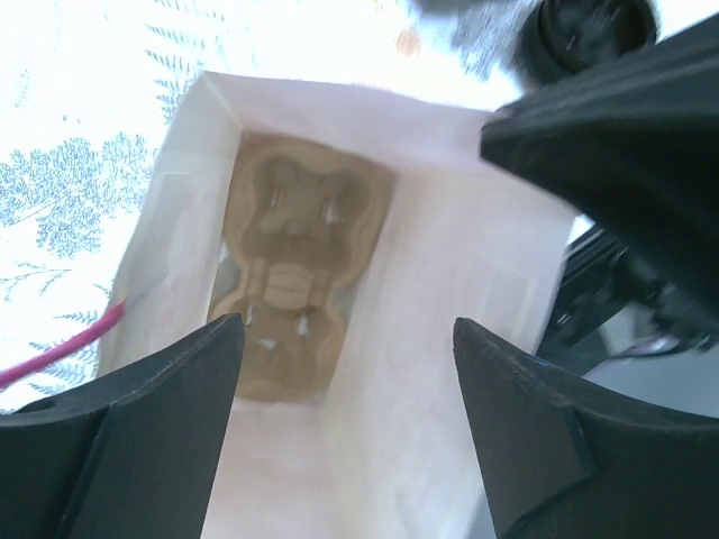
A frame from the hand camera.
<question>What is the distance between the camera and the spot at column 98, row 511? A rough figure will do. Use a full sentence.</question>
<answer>The z-distance from the camera to the spot at column 98, row 511 is 7 centimeters.</answer>
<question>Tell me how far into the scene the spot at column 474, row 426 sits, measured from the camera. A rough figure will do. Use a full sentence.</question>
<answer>From where the picture was taken, the spot at column 474, row 426 is about 13 centimeters away.</answer>
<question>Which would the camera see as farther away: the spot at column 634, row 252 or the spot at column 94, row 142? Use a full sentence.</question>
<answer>Measured from the camera, the farther of the spot at column 634, row 252 and the spot at column 94, row 142 is the spot at column 94, row 142.</answer>
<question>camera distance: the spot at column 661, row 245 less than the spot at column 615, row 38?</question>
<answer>Yes.</answer>
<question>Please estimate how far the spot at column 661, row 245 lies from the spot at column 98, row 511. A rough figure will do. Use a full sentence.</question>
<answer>In the real scene, the spot at column 661, row 245 and the spot at column 98, row 511 are separated by 13 centimeters, point to point.</answer>
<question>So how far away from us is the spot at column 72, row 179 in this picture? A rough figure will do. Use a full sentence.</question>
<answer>From where the picture was taken, the spot at column 72, row 179 is about 33 centimeters away.</answer>
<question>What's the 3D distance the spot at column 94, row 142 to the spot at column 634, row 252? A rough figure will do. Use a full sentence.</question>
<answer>The direct distance between the spot at column 94, row 142 and the spot at column 634, row 252 works out to 36 centimeters.</answer>
